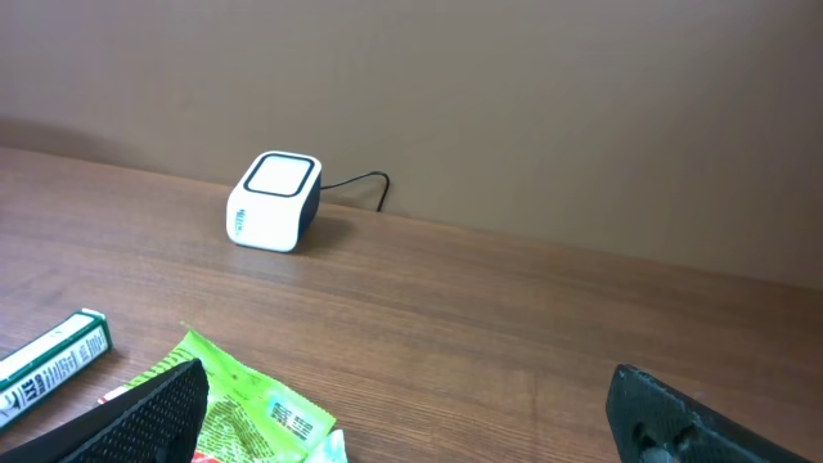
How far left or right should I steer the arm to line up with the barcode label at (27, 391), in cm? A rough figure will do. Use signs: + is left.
25
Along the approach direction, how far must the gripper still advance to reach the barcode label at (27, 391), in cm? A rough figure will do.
13
